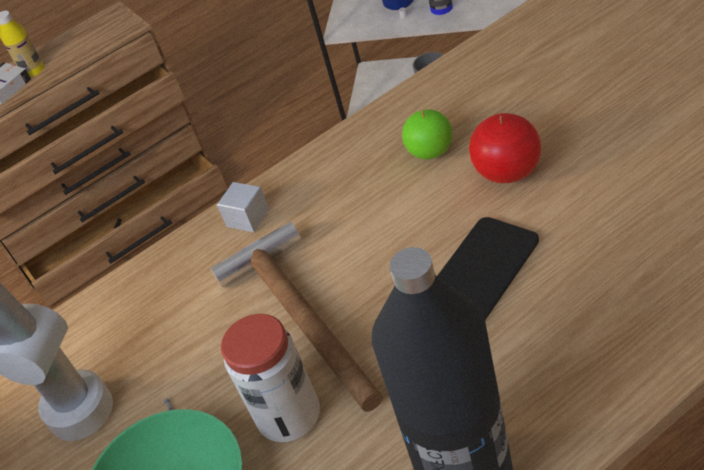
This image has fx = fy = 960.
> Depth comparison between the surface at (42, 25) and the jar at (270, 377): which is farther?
the surface at (42, 25)
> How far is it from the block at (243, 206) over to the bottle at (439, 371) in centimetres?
I'd say 51.9 cm.
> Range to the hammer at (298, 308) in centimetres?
104.9 cm.
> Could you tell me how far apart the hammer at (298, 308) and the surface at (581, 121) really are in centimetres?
Around 43.4 cm, point to point.
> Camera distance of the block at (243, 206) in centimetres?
Its depth is about 115.8 cm.
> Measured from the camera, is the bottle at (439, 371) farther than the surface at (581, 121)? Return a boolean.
false
